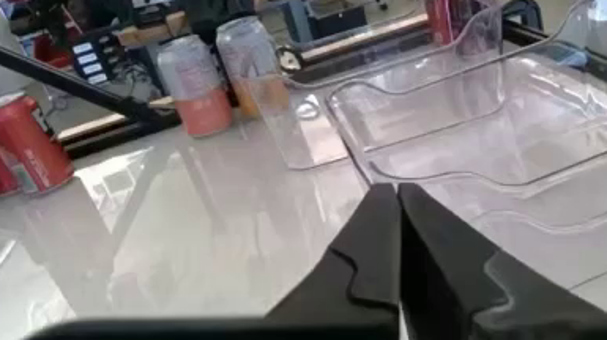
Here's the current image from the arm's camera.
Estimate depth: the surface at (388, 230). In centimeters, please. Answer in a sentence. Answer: The distance between the lens and the surface at (388, 230) is 8.2 centimetres.
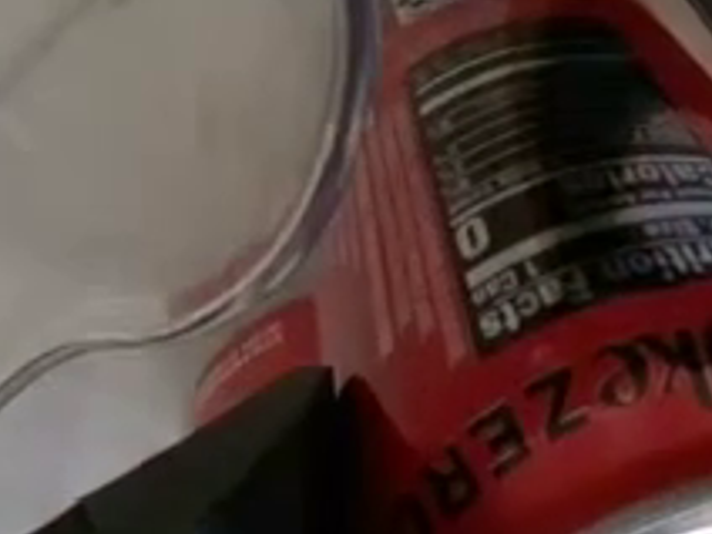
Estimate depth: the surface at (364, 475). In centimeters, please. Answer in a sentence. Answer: The distance between the lens and the surface at (364, 475) is 10.1 centimetres.
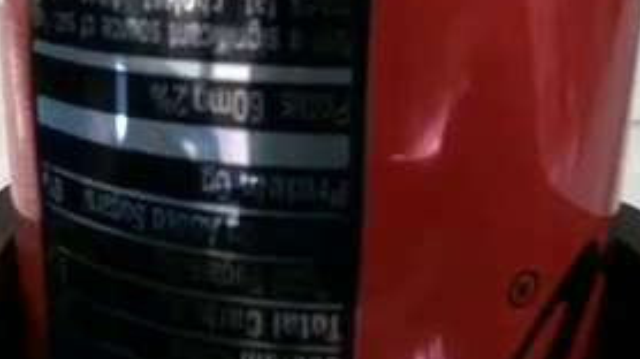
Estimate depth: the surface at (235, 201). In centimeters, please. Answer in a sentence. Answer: The distance between the lens and the surface at (235, 201) is 6.5 centimetres.
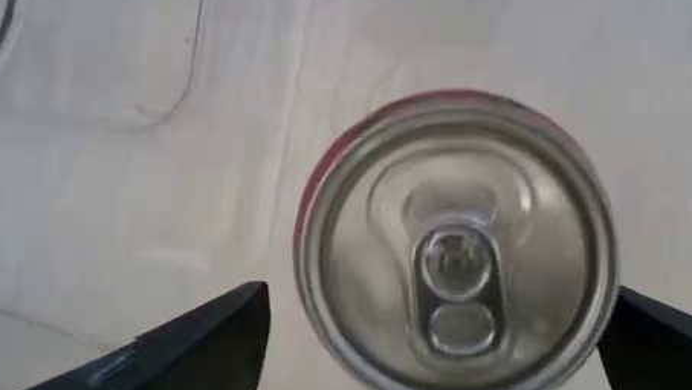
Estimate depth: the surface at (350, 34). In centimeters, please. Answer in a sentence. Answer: The distance between the lens and the surface at (350, 34) is 20.8 centimetres.
